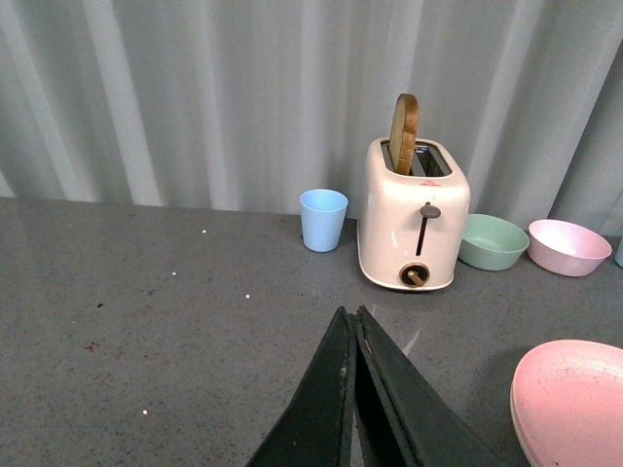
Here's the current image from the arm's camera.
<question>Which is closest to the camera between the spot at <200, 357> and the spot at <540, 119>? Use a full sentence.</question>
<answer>The spot at <200, 357> and the spot at <540, 119> differ in depth, and the closer of them is the spot at <200, 357>.</answer>
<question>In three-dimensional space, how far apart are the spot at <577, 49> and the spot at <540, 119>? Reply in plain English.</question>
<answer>Straight-line distance, the spot at <577, 49> to the spot at <540, 119>: 4.2 in.</answer>
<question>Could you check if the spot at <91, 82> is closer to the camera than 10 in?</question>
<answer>no</answer>
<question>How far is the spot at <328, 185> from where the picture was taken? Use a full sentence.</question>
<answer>As far as I can tell, the spot at <328, 185> is 28.9 in from the camera.</answer>
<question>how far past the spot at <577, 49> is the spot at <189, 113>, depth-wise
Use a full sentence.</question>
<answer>The spot at <189, 113> is farther from the camera than the spot at <577, 49> by 4.9 in.</answer>
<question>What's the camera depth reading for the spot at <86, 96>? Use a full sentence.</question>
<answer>The range from the camera to the spot at <86, 96> is 26.7 in.</answer>
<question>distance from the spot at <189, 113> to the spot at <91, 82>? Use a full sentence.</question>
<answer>A string stretched from the spot at <189, 113> to the spot at <91, 82> would measure 6.8 in.</answer>
